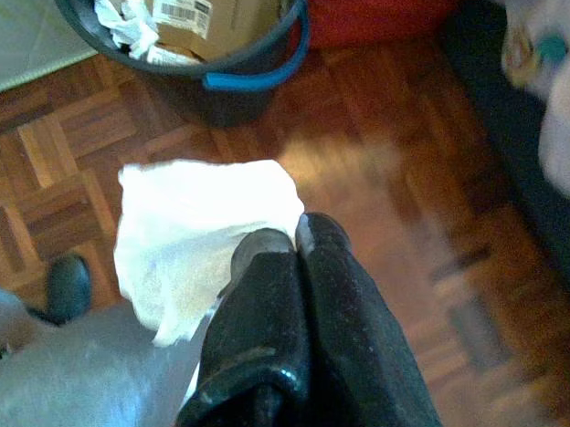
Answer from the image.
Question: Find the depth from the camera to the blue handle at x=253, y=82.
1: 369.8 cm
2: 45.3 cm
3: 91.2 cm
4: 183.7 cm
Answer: 2

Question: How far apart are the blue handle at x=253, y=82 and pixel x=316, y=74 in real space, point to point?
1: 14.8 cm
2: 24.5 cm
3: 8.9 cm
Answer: 2

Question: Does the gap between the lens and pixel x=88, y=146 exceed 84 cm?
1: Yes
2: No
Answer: 2

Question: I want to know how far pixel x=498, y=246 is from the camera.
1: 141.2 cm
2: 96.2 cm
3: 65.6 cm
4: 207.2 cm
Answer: 3

